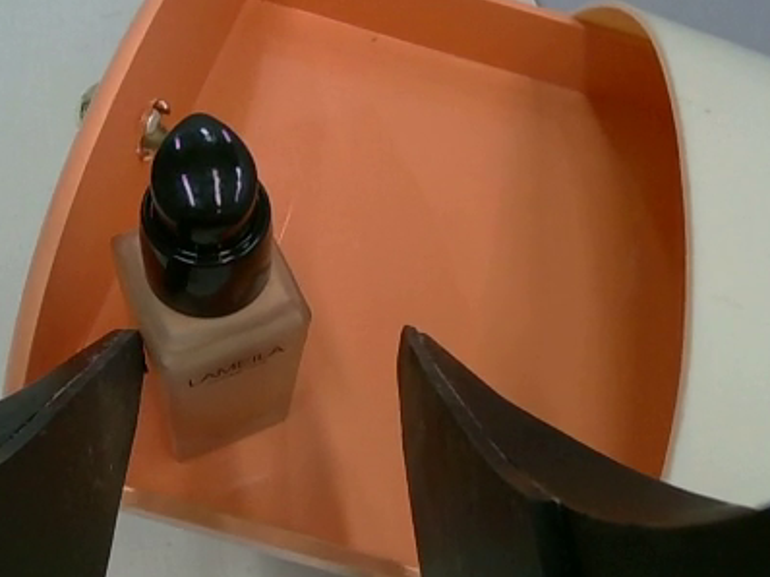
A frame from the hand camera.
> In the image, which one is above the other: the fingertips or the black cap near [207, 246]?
The black cap near [207, 246].
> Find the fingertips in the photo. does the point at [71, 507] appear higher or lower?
Lower.
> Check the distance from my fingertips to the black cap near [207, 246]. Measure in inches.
1.3 inches.
